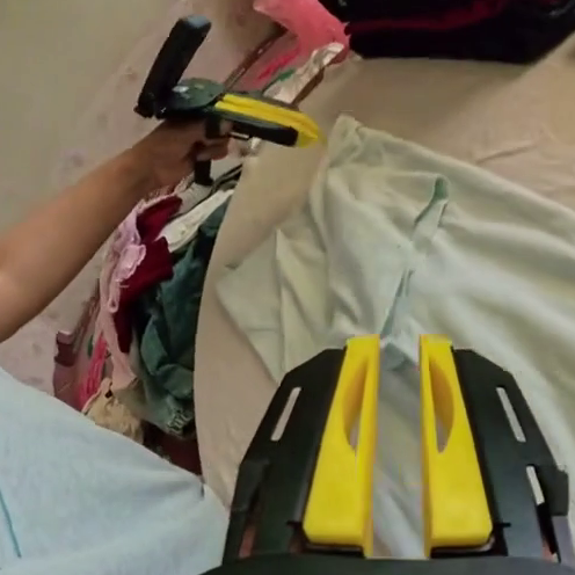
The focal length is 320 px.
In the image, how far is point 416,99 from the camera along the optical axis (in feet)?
1.149

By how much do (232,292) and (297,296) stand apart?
14.1cm

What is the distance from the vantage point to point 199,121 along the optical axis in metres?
0.310

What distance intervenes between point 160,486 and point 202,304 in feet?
0.926

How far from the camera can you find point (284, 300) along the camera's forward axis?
33.8cm

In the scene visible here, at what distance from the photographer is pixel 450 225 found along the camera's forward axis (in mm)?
244

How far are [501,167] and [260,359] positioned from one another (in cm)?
30.4

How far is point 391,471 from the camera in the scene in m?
0.193

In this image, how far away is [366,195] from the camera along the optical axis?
0.334 meters

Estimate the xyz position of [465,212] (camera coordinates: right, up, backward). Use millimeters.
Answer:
(142, 67, -239)

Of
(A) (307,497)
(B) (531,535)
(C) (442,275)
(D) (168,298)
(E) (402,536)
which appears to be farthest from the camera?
(D) (168,298)

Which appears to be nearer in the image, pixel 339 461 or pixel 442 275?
pixel 339 461

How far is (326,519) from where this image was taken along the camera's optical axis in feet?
0.180

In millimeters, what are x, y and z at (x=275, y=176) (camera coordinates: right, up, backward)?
(-24, 170, -502)

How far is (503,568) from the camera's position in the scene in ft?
0.101

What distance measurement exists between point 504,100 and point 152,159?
365mm

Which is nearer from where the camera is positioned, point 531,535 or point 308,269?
point 531,535

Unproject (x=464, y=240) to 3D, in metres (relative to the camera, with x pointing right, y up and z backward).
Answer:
(0.135, 0.041, -0.229)

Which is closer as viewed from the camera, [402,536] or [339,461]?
[339,461]

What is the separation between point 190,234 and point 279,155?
0.719 ft

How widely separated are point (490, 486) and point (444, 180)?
0.279 meters

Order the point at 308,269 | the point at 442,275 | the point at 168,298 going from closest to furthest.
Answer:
the point at 442,275
the point at 308,269
the point at 168,298

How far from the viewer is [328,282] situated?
31.2cm
